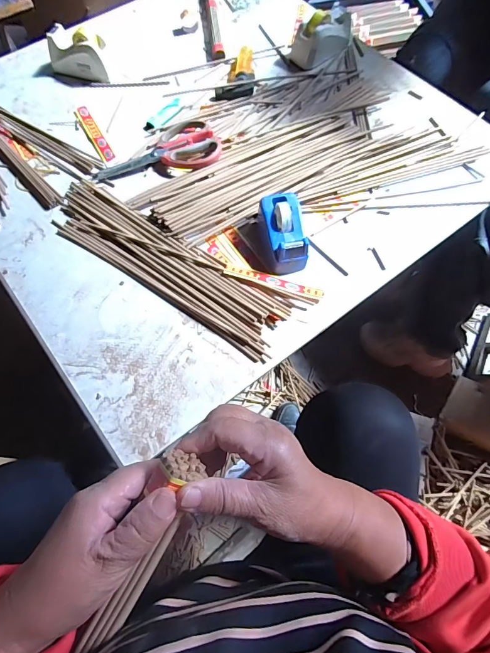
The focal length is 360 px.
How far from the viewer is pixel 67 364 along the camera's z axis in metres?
0.448

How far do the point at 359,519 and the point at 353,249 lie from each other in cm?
39.7

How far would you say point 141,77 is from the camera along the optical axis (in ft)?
2.268

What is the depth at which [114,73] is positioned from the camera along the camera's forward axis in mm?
675

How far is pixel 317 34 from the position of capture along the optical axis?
2.247 ft

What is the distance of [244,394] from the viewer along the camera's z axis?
884 mm

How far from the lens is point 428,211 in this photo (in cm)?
58.0

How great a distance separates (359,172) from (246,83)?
264 mm

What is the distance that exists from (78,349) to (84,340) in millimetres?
15

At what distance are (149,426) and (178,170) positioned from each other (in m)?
0.403

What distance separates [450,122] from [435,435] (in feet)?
1.746

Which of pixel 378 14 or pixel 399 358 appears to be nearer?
pixel 399 358

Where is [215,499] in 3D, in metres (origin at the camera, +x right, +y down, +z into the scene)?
(-0.018, 0.103, 0.206)

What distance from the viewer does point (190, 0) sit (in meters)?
0.825

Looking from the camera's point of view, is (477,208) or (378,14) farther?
(378,14)

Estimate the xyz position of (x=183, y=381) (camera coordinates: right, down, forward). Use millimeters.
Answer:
(-78, 70, 446)

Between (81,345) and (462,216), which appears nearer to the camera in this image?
(81,345)

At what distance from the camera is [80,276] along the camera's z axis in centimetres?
50.4

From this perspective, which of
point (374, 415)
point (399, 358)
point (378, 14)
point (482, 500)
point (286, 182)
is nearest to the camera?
point (374, 415)

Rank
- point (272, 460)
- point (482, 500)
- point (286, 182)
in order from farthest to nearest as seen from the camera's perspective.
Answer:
point (482, 500) → point (286, 182) → point (272, 460)

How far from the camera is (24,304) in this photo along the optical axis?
478mm

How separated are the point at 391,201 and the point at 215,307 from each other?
0.323 metres

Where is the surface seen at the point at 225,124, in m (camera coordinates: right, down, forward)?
(-0.037, -0.337, 0.639)
